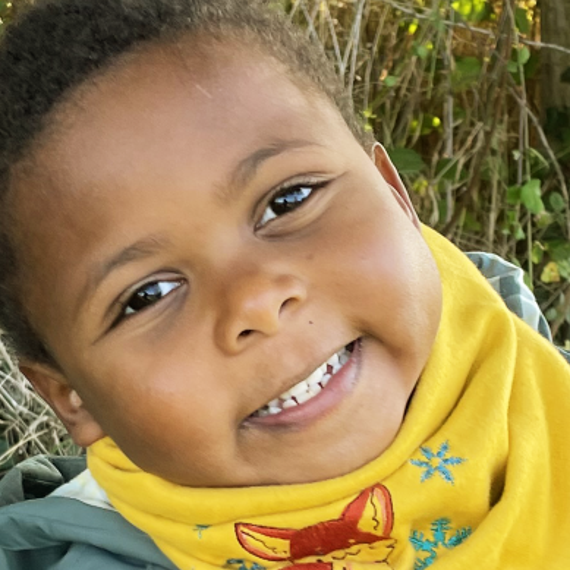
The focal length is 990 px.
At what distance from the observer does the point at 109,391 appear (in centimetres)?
114

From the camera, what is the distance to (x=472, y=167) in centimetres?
256

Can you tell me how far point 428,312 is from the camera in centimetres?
122

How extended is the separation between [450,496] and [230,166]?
49 cm

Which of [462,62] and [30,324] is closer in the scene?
[30,324]

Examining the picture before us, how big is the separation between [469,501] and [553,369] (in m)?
0.25

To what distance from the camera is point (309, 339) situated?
43.4 inches

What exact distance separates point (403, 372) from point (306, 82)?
38 cm

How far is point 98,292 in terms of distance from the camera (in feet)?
3.62

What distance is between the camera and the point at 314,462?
3.77ft

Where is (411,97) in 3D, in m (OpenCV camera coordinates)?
(0.32, -0.48, 2.58)

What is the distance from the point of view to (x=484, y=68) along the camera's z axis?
2523mm

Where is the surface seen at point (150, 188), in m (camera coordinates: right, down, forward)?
(-0.15, -0.10, 1.07)

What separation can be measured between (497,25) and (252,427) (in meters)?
1.81

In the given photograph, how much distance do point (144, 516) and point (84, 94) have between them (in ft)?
1.69

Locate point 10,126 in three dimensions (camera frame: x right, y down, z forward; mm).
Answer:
(-321, -185, 1157)

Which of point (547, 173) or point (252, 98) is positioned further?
point (547, 173)

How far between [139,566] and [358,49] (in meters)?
1.51

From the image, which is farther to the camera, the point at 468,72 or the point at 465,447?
the point at 468,72

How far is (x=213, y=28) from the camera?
1.20 meters

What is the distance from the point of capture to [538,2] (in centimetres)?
281
